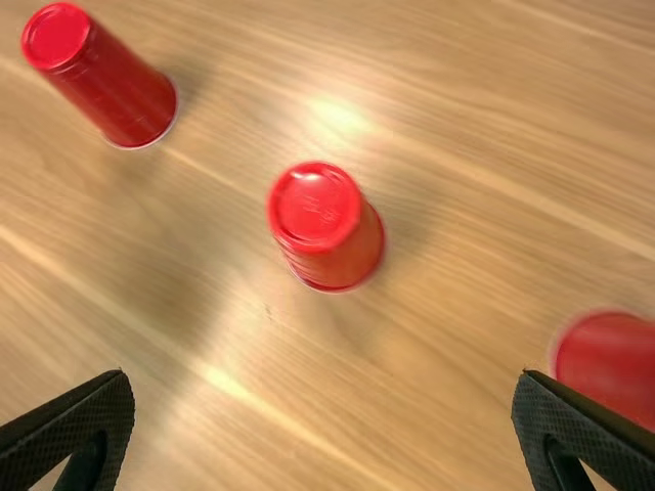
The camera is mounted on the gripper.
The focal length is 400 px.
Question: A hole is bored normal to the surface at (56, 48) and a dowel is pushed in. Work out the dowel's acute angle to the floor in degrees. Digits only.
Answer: 89

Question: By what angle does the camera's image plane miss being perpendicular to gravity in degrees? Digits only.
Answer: 13

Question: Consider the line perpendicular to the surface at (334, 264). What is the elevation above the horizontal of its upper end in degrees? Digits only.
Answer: 7

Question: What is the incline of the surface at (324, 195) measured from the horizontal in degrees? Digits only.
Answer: 8

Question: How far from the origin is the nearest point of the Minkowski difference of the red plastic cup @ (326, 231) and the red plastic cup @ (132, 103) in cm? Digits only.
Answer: 19.1

